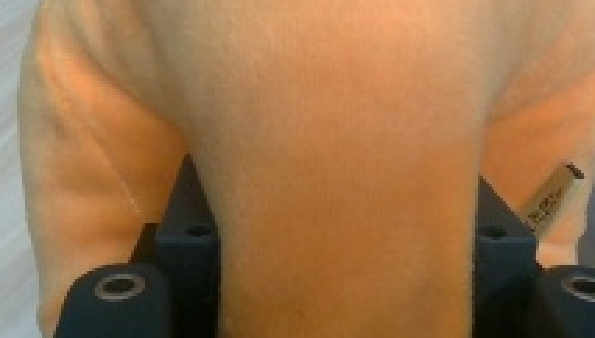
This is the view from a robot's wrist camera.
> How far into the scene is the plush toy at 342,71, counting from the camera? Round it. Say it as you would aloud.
Seven centimetres
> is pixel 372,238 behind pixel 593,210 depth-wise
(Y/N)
N
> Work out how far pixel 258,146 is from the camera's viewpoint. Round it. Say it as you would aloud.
Seven centimetres
